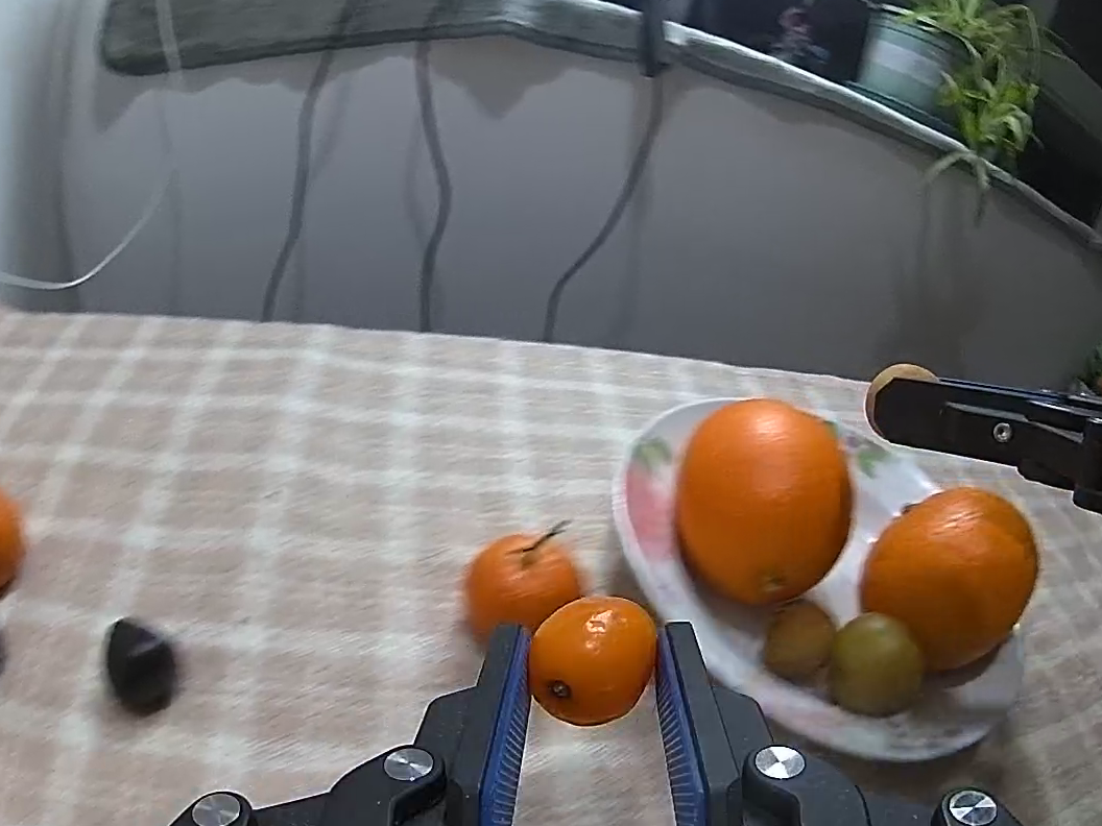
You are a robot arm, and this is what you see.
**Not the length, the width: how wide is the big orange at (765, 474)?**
6.1 cm

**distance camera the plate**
18.8 cm

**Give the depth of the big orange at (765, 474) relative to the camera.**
20.0 cm

